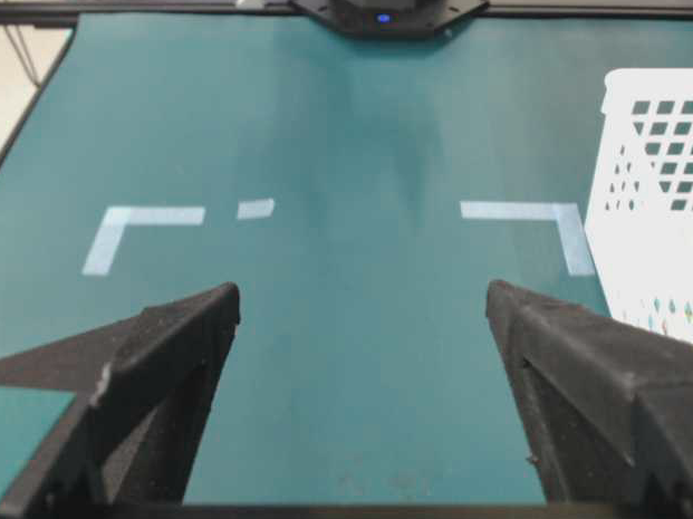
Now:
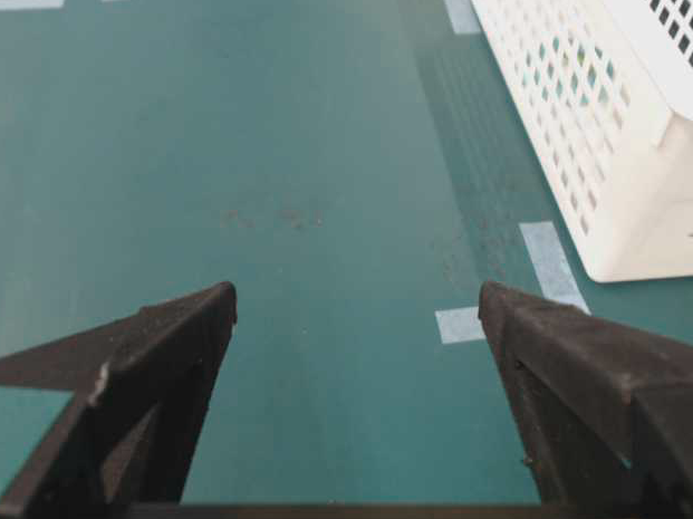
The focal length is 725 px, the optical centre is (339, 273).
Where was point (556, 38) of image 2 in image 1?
hidden
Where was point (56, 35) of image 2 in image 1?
[194, 258]
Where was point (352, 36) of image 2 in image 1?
[467, 273]
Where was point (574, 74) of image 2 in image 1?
hidden
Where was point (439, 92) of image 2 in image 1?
hidden
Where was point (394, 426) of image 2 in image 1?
out of view
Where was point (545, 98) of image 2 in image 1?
hidden
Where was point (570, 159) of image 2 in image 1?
hidden
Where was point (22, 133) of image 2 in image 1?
hidden
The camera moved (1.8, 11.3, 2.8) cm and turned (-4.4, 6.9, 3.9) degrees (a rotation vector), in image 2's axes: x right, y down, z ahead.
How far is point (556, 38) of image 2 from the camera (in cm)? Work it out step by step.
In image 1: hidden, so can't triangulate
Depth by eye ≈ 35.4 cm
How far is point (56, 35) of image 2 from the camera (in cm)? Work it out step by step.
In image 1: (194, 258)
Lens distortion: small
Corrected for the turn = (194, 258) rotated by (4.4, -6.9, -3.9) degrees = (97, 214)
Shift in y = 214 − 35 = 179 px
Pixels from centre = 214 − 273 = -59 px
Depth = (focal length × move down − pixels from centre × move ahead) / shift = (725 × 11.3 − (-59) × 2.8) / 179 = (8192.5 − (-165.2)) / 179 = 8357.7 / 179 = 46.7 cm
